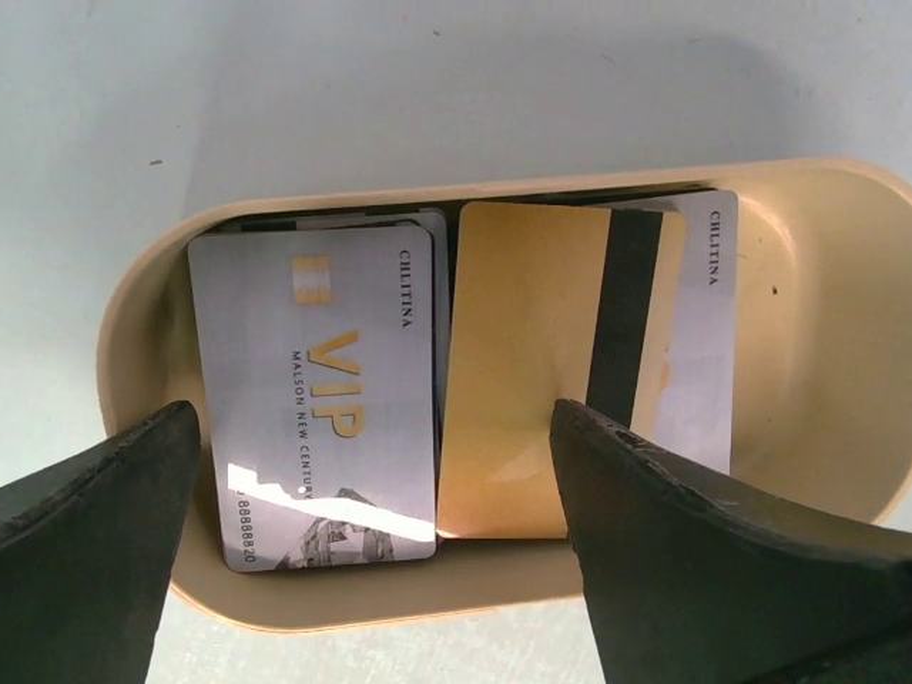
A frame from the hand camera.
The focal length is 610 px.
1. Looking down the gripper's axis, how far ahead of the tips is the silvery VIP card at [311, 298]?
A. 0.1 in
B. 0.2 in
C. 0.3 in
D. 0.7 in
D
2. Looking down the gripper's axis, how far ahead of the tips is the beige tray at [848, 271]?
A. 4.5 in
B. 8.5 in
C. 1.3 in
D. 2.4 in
C
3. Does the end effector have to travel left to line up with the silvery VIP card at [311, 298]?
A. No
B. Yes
B
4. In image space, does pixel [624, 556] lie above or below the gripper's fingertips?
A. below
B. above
A
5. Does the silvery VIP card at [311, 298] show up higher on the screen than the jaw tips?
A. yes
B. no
A
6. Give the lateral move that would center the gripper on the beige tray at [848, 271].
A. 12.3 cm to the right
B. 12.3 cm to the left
A
